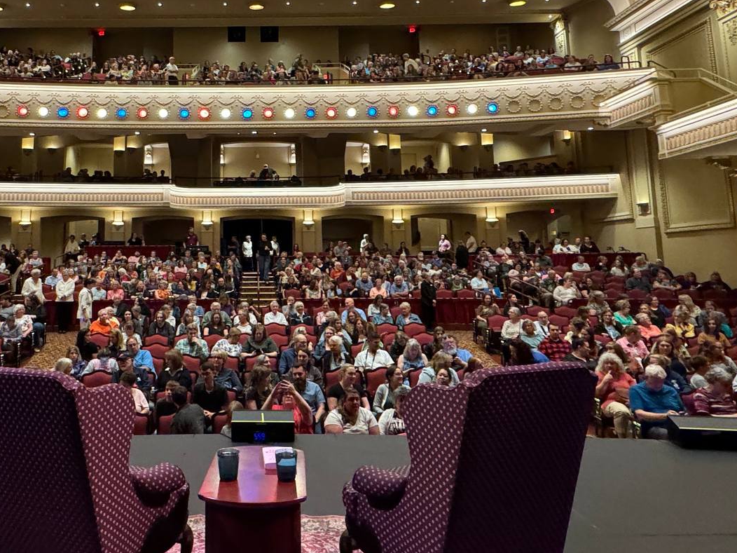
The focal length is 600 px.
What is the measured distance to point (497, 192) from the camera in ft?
51.8

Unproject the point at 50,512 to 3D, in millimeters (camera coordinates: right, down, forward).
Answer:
(-1025, 745, 1890)

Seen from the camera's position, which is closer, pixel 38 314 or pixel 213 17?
pixel 38 314

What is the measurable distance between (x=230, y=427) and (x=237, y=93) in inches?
520

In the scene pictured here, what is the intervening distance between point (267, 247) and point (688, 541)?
13.5 m

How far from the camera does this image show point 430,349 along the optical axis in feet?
24.2

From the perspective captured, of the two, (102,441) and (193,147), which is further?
(193,147)

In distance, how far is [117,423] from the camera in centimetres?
205

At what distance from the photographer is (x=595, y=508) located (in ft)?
10.6

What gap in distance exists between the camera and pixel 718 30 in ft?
41.3

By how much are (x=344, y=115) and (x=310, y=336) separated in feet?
29.9

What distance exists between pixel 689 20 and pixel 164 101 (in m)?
11.7

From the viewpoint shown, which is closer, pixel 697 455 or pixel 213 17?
pixel 697 455

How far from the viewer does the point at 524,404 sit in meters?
2.04

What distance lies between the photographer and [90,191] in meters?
14.2

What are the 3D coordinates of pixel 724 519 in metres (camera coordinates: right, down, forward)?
(1.48, 1.01, 3.17)

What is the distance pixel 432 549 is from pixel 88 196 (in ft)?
47.4

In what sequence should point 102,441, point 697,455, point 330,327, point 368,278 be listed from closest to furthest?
point 102,441
point 697,455
point 330,327
point 368,278

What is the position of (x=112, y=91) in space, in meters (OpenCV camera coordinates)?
(-6.43, -4.62, 13.73)

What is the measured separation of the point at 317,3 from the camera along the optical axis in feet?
50.4

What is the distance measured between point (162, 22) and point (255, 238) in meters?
6.88

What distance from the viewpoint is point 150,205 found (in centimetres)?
1491

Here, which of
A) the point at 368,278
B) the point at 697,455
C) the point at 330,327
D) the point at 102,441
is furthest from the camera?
the point at 368,278
